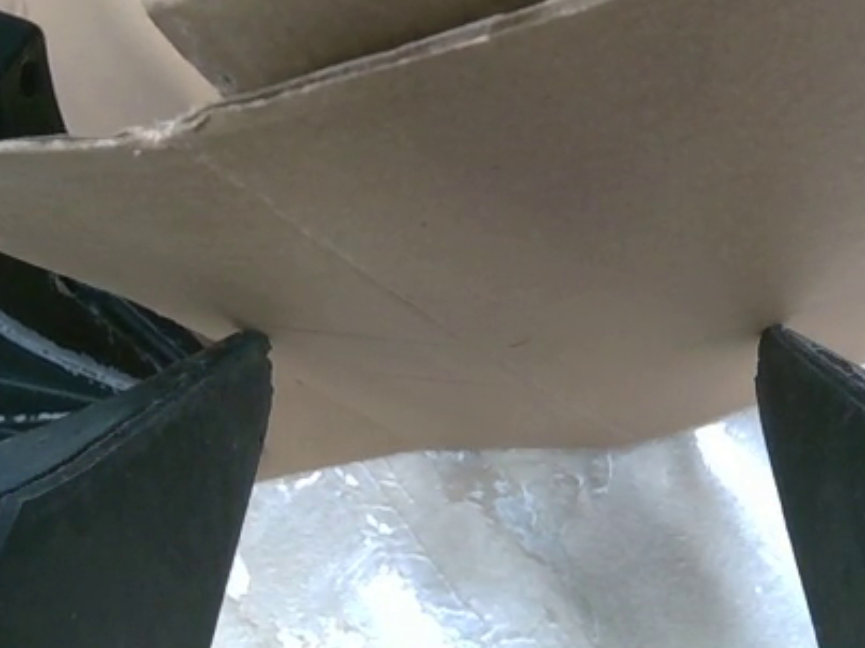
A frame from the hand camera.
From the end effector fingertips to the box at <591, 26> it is 9 cm.
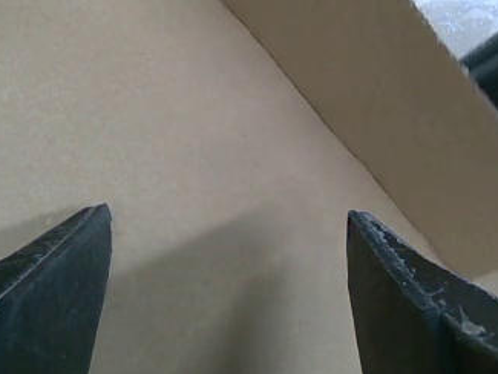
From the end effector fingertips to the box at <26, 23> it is 8 cm.
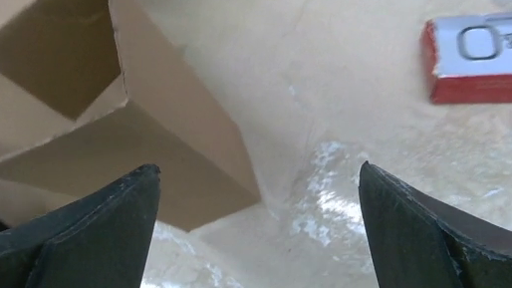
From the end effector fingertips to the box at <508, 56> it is 19 cm.
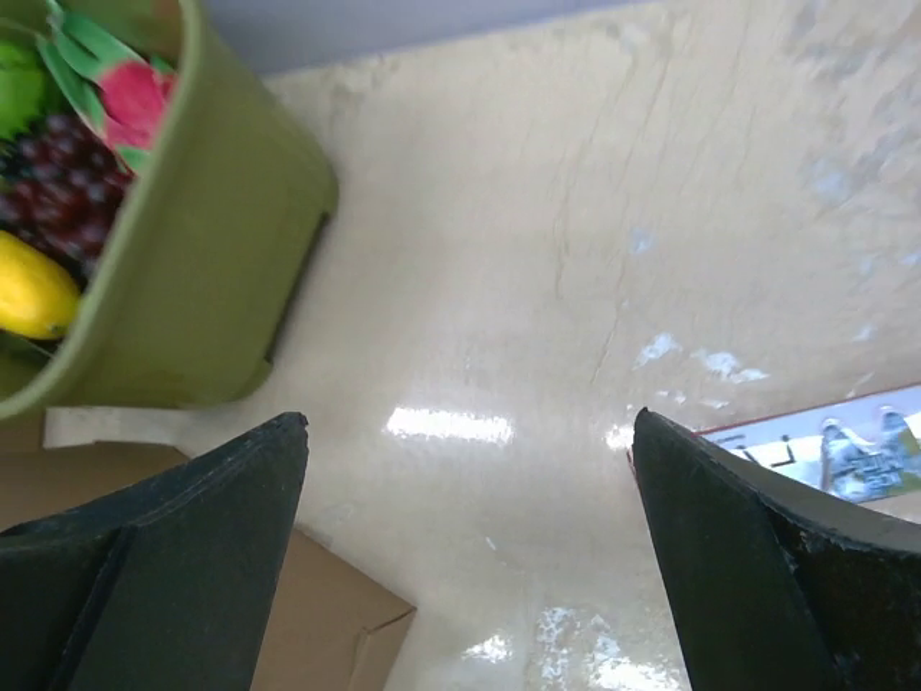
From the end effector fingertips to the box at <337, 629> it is 21 cm.
